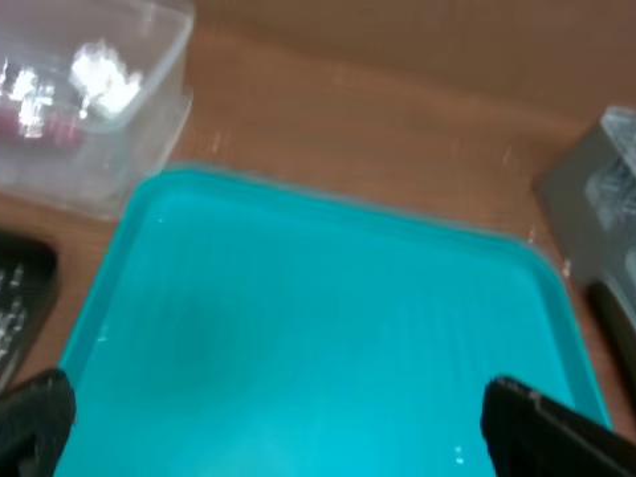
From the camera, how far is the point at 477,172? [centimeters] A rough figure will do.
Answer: About 54 cm
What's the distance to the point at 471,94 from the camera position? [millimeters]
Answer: About 655 mm
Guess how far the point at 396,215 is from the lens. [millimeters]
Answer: About 441 mm
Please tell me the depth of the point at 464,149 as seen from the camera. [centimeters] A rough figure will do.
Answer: About 56 cm
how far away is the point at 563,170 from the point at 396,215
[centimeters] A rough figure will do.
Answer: About 22 cm
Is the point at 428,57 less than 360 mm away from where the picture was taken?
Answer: No
